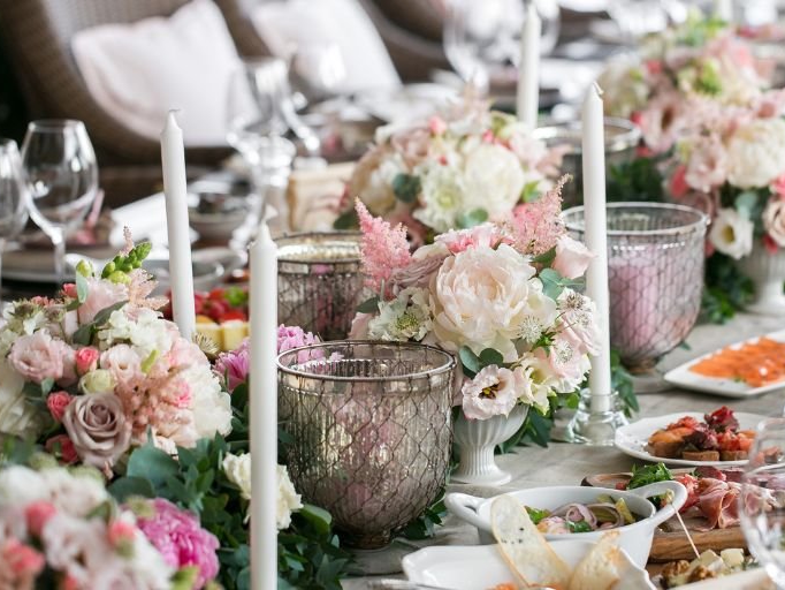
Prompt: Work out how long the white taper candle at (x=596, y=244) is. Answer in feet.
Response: 0.9

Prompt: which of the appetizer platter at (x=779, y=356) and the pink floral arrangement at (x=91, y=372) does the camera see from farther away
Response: appetizer platter

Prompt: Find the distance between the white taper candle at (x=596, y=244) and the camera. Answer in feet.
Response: 6.6

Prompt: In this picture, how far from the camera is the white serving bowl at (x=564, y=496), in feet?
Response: 5.9

